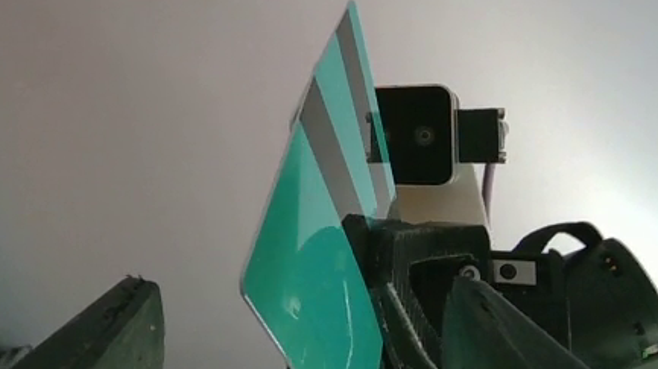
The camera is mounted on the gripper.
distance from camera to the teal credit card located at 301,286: 112 millimeters.
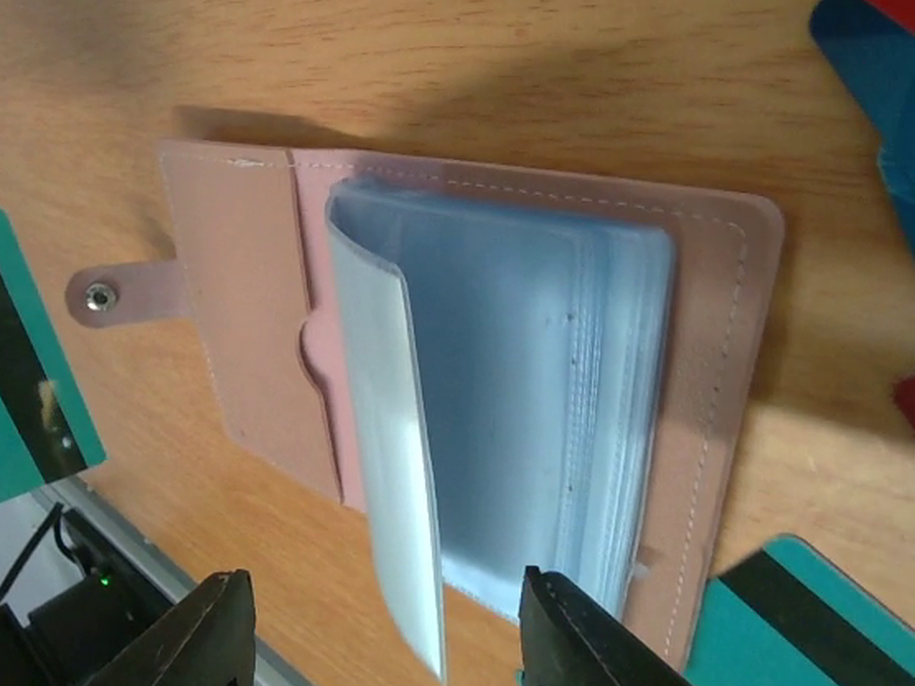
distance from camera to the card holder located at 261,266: 169 millimeters.
